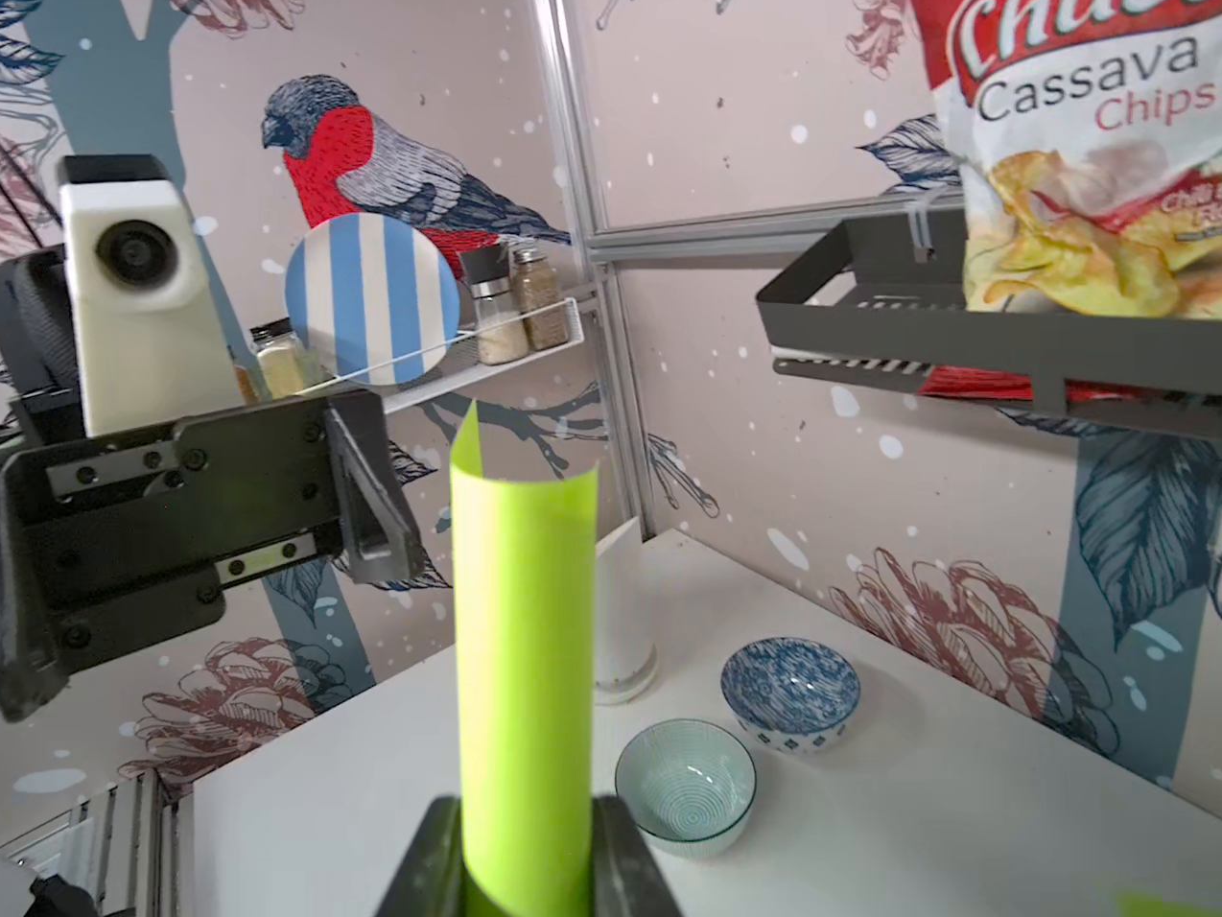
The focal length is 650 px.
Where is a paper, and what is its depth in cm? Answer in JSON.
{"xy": [521, 526], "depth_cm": 7.1}
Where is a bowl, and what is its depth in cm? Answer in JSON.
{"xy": [789, 682], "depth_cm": 63.5}
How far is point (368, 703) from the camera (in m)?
0.79
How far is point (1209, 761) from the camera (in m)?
0.48
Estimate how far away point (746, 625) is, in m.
0.76
